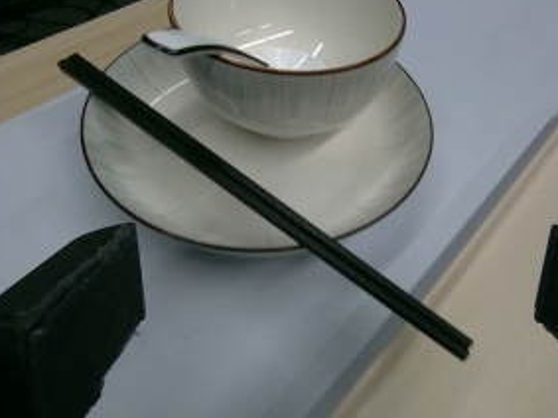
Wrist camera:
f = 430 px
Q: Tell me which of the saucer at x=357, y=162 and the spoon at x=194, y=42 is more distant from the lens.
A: the saucer
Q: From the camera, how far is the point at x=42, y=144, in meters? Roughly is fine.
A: 0.25 m
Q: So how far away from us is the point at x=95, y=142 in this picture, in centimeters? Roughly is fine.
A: 21 cm
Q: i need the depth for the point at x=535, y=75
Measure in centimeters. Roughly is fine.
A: 31 cm
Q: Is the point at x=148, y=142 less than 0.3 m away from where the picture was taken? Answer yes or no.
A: yes
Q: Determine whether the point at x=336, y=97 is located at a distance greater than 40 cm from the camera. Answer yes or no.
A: no
